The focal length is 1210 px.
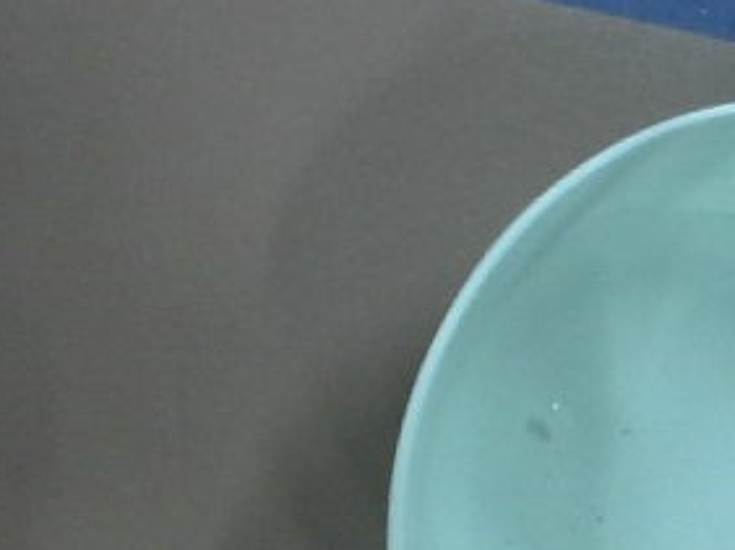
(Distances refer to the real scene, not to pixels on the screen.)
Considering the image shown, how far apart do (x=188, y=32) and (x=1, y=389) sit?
66mm

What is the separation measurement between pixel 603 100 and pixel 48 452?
11.1 cm

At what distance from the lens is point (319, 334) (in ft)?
0.672

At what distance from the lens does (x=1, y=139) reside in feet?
0.660

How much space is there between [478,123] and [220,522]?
0.262 ft

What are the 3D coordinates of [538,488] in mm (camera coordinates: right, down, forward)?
(28, 35, 201)

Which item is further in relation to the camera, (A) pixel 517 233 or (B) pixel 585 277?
(B) pixel 585 277

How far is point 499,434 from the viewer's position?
0.199 metres

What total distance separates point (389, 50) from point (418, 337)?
0.050m

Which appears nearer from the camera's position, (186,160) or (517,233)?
(517,233)

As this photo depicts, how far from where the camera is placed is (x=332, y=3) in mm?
209

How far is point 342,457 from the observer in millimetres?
204

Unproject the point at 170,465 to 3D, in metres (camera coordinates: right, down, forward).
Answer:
(-0.032, 0.031, 0.201)

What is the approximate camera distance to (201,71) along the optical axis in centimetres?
20.5

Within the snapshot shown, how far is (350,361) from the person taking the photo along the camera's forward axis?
205 millimetres

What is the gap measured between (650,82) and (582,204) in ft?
0.159

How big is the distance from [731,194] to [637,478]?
5.0 centimetres

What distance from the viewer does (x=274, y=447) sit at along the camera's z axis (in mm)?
203

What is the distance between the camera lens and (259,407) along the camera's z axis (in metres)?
0.203

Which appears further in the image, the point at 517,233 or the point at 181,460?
the point at 181,460

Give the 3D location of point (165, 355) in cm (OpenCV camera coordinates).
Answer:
(-3.3, 1.3, 20.2)
